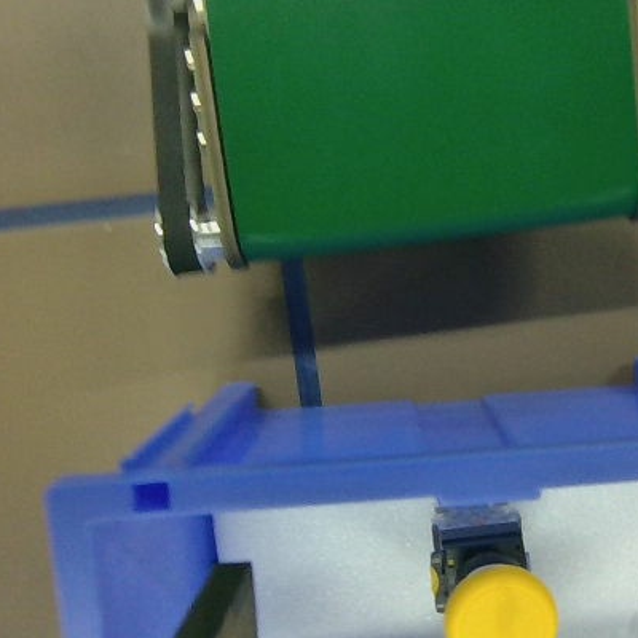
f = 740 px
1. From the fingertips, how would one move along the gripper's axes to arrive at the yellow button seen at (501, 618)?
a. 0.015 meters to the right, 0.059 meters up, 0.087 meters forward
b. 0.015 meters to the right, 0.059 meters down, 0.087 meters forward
b. 0.015 meters to the right, 0.059 meters down, 0.087 meters forward
